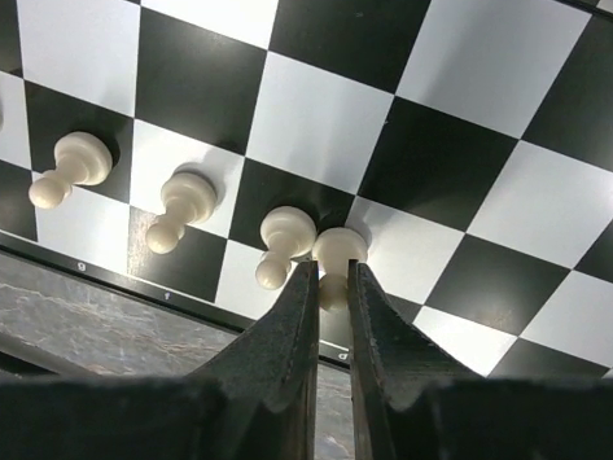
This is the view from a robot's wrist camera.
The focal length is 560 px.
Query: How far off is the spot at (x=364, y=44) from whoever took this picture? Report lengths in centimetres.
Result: 12.3cm
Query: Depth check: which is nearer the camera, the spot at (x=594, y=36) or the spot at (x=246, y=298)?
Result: the spot at (x=594, y=36)
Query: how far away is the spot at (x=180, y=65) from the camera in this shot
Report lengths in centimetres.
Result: 13.8cm
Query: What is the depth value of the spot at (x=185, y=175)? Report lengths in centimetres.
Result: 15.8cm
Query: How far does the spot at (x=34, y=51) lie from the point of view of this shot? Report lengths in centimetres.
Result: 14.6cm
